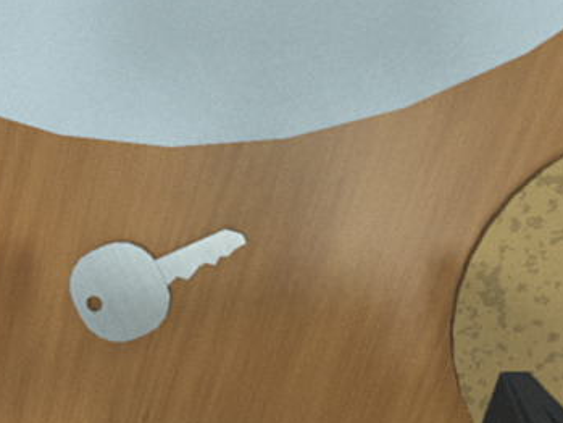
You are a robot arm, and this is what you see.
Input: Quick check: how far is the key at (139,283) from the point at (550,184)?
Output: Approximately 9.1 centimetres.
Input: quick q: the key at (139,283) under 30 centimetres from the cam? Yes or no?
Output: Yes
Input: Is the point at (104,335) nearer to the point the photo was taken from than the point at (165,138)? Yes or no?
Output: No
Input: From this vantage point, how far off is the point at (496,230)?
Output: Roughly 12.7 centimetres.
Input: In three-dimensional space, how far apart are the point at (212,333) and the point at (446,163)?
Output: Approximately 6.5 centimetres.
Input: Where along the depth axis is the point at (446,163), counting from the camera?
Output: It's about 13.1 centimetres away.
